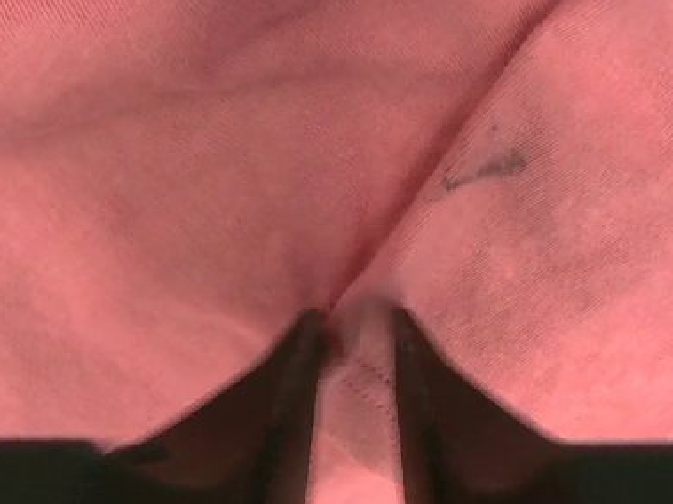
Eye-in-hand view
(1) From the viewpoint of this shot, is point column 363, row 281 under 400mm away?
Solution: yes
(2) In this image, is point column 0, row 112 over 90mm away from the camera?
Solution: yes
(3) How far is point column 0, row 112 located from point column 173, row 18? A rough figure will do.
Solution: 35mm
